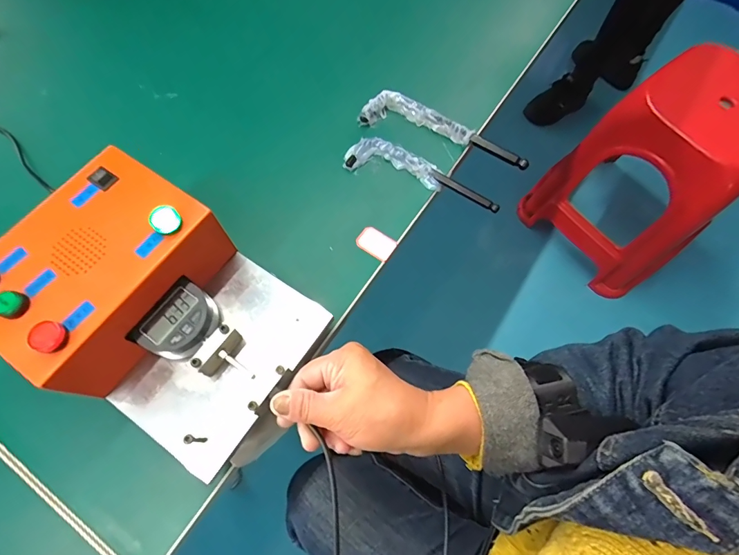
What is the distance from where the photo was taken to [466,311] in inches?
58.32

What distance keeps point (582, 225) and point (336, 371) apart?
102.5 cm

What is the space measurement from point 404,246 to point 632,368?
1.178 metres

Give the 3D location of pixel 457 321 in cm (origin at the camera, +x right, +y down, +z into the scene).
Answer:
(33.5, 16.7, 150.5)

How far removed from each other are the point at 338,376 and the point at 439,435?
7.8 cm

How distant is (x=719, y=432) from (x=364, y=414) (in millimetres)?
178

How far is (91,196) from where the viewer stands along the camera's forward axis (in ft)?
0.945

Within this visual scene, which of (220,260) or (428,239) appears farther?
(428,239)

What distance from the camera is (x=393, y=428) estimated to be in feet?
0.831

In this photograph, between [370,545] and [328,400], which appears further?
[370,545]

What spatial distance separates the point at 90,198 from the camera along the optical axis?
0.287 metres

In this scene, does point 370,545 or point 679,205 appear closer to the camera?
point 370,545

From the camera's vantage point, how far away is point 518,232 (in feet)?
4.217

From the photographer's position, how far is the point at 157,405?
0.968ft

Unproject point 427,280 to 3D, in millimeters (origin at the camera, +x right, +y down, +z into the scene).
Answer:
(220, 12, 1492)

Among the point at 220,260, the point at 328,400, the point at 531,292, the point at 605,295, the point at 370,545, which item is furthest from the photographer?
the point at 531,292

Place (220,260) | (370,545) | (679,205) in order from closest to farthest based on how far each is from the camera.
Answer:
(220,260) → (370,545) → (679,205)

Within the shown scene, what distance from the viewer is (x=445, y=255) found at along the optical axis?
144.0 cm

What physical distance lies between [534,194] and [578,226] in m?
0.157

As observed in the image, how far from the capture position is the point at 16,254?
26.9cm

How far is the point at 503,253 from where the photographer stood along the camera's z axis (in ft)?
4.398

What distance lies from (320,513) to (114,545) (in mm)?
190

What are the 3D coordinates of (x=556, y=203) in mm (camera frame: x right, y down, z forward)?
(522, -205, 1099)
